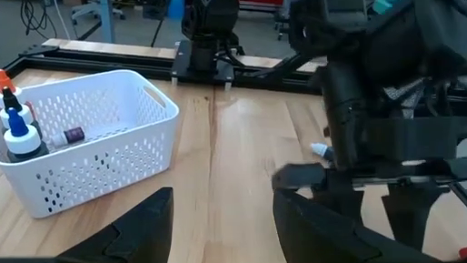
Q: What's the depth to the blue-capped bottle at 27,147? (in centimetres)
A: It's roughly 26.4 centimetres from the lens.
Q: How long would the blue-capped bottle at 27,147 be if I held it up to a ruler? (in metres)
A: It's 0.047 metres long.
